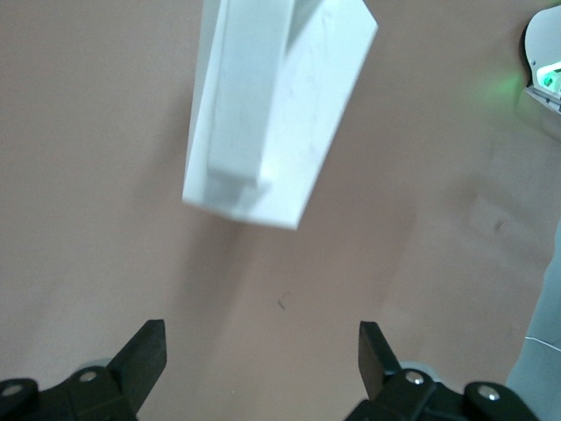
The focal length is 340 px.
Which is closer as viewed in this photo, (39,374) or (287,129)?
(287,129)

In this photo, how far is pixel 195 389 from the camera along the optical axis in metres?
0.50

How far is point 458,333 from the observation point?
638mm

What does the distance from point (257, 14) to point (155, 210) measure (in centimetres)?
33.9

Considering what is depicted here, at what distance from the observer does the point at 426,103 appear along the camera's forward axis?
60.7cm

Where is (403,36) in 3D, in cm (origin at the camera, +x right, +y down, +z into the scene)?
(21.1, -31.2, 59.1)

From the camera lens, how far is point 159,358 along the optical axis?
14.7 cm

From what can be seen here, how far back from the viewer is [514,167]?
2.206 feet

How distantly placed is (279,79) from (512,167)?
0.65m

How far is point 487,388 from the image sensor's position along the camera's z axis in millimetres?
96

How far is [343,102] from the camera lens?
0.815 ft

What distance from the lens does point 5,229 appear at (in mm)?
424

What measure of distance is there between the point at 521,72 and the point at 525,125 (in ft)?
0.35

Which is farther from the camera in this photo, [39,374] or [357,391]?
[357,391]

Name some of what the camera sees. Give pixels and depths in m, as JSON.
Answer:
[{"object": "cup", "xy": [271, 115], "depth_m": 0.212}]

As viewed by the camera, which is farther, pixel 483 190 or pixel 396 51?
pixel 483 190

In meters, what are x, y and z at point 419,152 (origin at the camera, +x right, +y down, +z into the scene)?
(0.243, -0.111, 0.604)

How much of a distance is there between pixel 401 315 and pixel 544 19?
0.65 m
